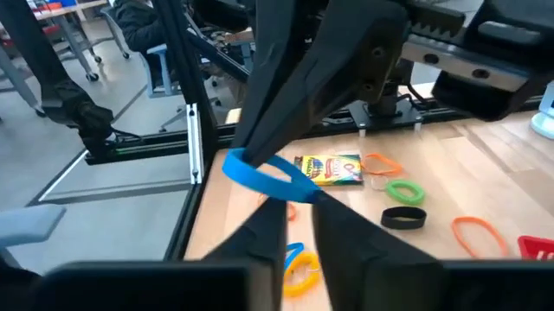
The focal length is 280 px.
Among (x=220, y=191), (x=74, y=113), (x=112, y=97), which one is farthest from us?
(x=112, y=97)

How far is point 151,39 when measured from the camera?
184.5cm

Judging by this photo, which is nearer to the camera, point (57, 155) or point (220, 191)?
point (220, 191)

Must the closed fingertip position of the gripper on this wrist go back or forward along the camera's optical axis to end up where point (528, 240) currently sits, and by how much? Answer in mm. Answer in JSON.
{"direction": "forward", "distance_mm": 154}

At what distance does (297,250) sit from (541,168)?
1.261 feet

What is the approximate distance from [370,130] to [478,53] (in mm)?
461

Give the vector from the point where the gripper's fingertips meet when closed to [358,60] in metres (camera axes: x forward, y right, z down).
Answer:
(0.014, 0.026, -0.060)

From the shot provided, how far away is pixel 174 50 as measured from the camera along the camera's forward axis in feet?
1.569

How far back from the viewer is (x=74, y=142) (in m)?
2.703

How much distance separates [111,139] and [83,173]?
6.547ft

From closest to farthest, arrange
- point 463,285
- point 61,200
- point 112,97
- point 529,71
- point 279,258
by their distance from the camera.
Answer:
point 463,285, point 279,258, point 529,71, point 61,200, point 112,97

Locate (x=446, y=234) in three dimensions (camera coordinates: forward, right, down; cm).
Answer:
(34.6, 21.1, 10.0)

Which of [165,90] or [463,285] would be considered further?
[165,90]

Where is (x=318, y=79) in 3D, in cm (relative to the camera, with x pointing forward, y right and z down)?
(11.0, 1.7, -2.9)

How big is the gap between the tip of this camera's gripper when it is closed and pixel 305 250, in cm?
27.0

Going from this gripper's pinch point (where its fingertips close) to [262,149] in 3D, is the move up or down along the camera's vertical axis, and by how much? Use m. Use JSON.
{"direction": "up", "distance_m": 0.020}

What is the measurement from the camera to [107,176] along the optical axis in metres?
2.107

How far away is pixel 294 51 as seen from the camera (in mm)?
123

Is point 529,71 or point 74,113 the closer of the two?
point 529,71

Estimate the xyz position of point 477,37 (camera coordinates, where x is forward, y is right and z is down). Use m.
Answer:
(0.116, 0.084, -0.048)

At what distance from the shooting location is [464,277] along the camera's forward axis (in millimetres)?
35

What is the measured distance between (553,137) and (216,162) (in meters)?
0.585

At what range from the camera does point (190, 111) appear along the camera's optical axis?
0.534 metres

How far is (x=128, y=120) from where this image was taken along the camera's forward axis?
9.238 ft

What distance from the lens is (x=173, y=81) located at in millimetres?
2251

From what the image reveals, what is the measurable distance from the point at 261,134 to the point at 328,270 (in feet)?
0.180

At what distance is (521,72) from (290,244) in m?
0.309
